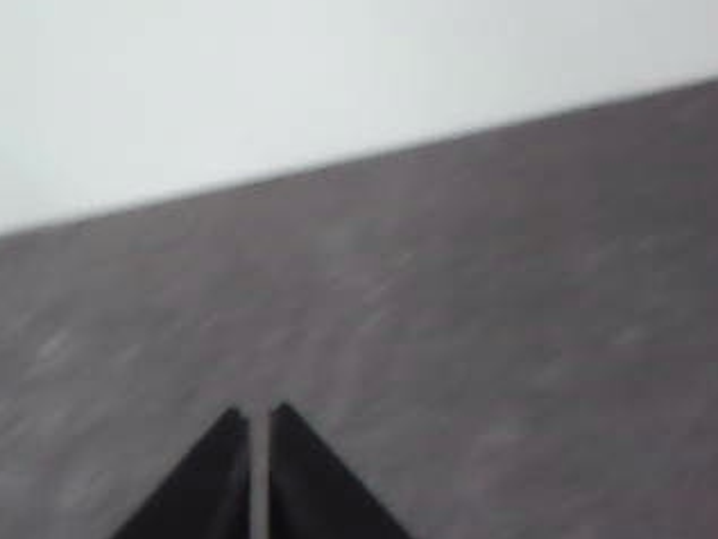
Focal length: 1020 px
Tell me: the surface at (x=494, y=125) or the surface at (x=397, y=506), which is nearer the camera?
The surface at (x=397, y=506)
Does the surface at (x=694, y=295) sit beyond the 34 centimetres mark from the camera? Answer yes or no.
Yes
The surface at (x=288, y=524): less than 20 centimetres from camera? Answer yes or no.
Yes
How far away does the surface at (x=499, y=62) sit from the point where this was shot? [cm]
Approximately 76.1 centimetres
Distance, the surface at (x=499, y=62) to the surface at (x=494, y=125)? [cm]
Approximately 5.3 centimetres
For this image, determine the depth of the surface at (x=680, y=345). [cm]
Approximately 54.2 centimetres
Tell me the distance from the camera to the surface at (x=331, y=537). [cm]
Approximately 9.1 centimetres
